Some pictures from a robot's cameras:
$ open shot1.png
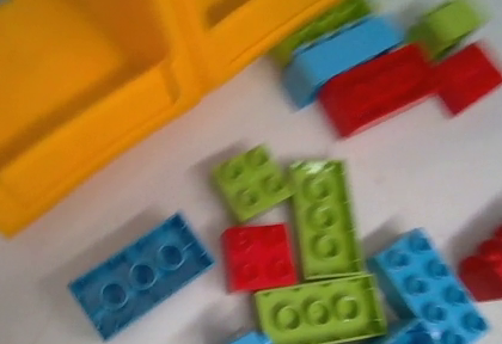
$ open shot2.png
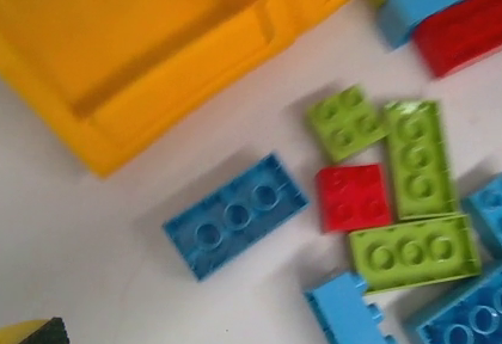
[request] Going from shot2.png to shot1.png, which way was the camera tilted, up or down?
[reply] up
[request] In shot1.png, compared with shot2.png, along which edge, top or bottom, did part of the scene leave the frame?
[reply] bottom
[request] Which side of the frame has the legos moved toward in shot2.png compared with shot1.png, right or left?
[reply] right
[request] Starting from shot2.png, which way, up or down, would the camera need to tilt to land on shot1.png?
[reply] up
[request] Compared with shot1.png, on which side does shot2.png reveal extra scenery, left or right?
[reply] left
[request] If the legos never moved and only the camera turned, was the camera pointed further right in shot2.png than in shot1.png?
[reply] no
